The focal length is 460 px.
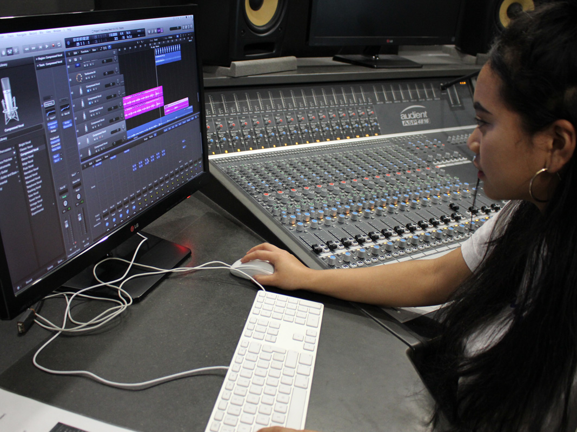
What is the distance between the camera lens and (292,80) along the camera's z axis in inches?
61.7

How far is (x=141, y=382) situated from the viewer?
701 mm

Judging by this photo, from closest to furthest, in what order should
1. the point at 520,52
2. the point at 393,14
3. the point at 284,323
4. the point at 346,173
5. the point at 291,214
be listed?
the point at 520,52 → the point at 284,323 → the point at 291,214 → the point at 346,173 → the point at 393,14

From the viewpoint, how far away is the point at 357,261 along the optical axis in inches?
39.6

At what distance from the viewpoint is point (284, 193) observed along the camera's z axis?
1.19 metres

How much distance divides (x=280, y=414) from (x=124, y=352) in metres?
0.29

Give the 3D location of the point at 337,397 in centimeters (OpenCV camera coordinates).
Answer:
(7, 28, 70)

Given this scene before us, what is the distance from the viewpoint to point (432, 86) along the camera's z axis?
1.88 metres

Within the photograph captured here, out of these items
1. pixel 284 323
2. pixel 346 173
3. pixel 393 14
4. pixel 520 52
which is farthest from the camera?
pixel 393 14

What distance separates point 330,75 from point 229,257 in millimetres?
870

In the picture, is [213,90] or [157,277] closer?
[157,277]

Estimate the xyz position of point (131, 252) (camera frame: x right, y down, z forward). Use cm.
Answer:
(-35, 8, 103)

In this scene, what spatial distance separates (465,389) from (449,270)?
261mm

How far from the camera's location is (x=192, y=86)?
1041 mm

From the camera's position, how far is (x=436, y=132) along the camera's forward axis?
1791 mm

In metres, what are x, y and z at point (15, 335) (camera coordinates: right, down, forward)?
(-0.47, 0.21, 0.79)

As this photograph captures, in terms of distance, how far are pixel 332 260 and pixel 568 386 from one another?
1.54 feet

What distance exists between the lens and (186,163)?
3.55 feet

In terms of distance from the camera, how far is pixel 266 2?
1.52 metres

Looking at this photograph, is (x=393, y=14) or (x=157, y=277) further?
(x=393, y=14)

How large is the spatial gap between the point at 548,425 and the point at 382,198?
2.18ft

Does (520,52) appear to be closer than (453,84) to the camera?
Yes

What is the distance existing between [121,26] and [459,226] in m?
0.89
